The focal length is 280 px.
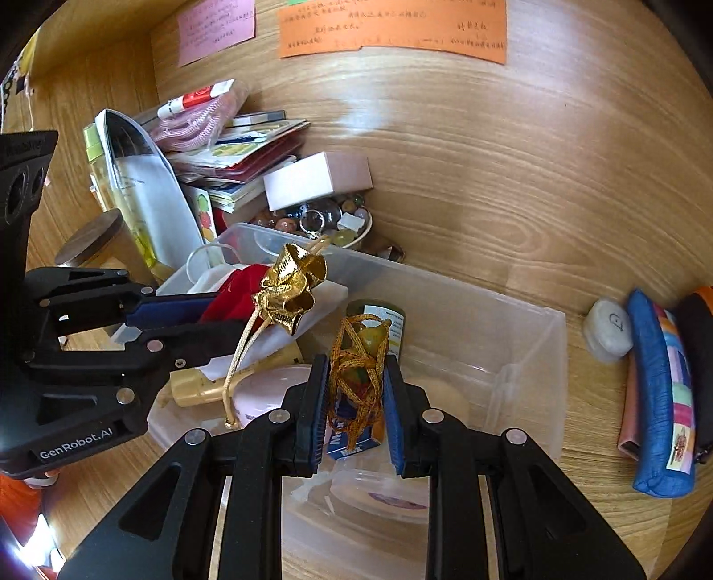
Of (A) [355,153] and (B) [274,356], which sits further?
(A) [355,153]

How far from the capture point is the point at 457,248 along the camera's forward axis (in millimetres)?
259

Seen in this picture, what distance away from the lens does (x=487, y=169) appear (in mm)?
196

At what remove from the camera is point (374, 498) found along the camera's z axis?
0.357 feet

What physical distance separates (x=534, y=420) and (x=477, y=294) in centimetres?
8.2

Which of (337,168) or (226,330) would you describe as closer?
(226,330)

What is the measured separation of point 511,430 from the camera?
0.066 meters

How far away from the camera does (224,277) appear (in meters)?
0.167

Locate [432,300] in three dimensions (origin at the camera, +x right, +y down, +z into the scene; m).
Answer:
(0.051, 0.002, 0.171)

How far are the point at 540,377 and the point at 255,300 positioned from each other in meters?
0.162

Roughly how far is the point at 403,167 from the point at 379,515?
0.883 feet

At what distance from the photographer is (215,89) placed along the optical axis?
18.8cm

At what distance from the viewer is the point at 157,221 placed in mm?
253

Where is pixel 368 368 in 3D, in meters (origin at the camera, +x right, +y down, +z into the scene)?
(0.006, 0.029, 0.107)

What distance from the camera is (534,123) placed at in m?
0.148

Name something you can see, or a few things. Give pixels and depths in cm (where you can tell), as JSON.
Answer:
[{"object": "bin", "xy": [525, 352], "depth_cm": 15.9}, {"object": "white eraser-like block", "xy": [608, 330]}, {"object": "gold mesh bag", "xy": [358, 362]}, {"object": "blue pencil case", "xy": [659, 392]}]

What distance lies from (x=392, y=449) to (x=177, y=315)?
0.117 meters
